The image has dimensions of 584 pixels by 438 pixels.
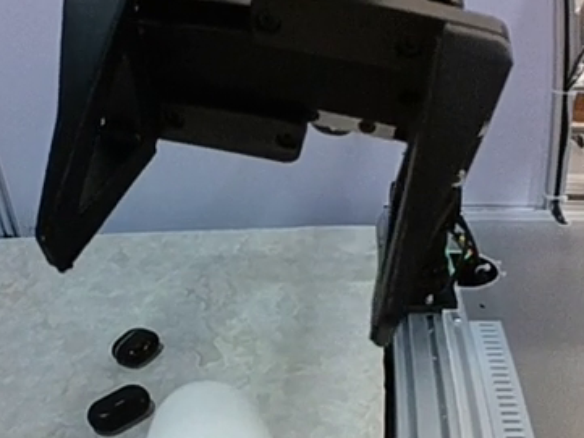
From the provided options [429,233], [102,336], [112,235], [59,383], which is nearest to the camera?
[429,233]

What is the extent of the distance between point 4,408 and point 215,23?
53.1 centimetres

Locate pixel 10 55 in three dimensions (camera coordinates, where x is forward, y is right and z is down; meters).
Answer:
(0.876, -0.496, -0.307)

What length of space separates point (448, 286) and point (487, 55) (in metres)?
0.58

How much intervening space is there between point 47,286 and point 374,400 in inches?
20.37

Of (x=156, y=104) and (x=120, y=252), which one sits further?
(x=120, y=252)

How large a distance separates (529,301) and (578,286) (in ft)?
0.28

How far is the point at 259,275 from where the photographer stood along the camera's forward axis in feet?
2.46

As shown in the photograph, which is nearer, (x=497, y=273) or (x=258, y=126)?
(x=258, y=126)

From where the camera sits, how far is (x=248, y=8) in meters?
0.16

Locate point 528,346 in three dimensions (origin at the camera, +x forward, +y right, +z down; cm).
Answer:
(56.4, 26.5, 13.4)

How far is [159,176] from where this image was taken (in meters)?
0.94

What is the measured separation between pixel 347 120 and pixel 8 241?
3.062 feet

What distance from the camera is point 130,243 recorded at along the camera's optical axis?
879mm

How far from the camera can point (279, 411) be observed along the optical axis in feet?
1.67

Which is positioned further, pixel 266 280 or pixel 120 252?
pixel 120 252

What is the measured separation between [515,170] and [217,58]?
0.80 meters

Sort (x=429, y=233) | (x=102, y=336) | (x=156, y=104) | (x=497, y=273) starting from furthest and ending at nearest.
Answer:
1. (x=497, y=273)
2. (x=102, y=336)
3. (x=156, y=104)
4. (x=429, y=233)

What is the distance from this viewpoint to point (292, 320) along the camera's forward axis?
0.65 m

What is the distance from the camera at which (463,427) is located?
0.47 m

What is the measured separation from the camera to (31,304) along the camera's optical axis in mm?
717

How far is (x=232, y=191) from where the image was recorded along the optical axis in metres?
0.94

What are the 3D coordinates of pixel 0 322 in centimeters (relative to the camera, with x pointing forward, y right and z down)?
(67.8, -40.2, 14.1)
